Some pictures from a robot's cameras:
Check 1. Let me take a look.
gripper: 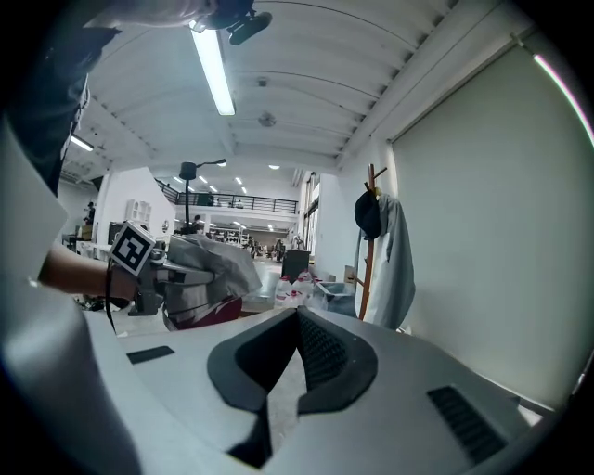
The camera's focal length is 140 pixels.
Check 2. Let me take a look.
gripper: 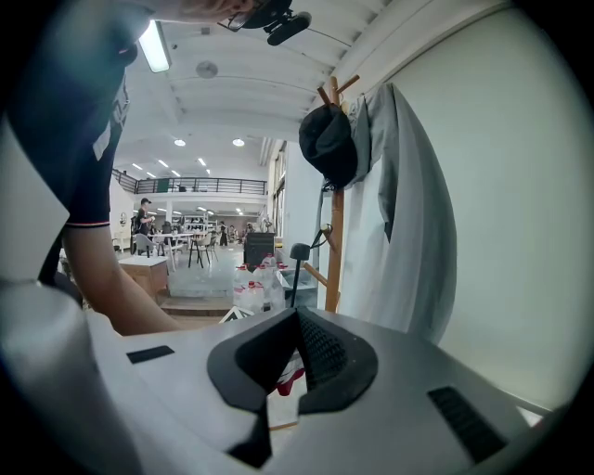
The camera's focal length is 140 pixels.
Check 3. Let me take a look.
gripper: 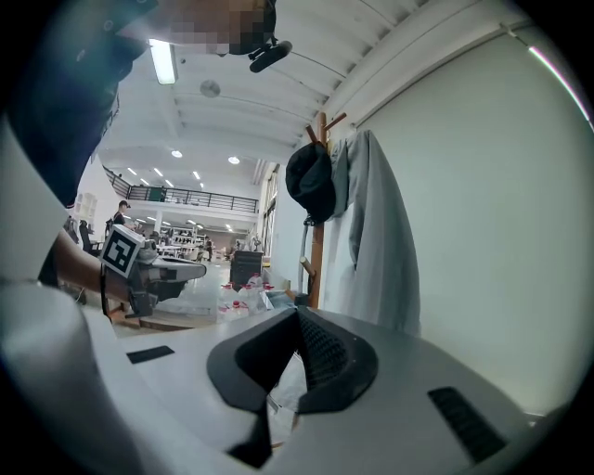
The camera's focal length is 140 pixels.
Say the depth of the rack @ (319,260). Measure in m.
0.374

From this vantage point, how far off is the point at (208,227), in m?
4.595

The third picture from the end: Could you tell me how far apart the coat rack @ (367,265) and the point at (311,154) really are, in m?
2.370

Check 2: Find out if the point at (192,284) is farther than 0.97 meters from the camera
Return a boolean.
true

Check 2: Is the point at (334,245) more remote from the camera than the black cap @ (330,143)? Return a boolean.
true

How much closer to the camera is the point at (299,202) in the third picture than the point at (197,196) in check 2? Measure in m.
4.014

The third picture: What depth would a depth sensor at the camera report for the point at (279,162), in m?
2.203

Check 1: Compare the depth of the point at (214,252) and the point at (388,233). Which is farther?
point at (388,233)

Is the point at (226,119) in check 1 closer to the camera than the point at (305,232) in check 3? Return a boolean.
false

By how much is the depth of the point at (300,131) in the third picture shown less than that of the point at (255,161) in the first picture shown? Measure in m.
0.459

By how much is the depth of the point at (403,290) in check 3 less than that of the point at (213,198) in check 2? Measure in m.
4.328

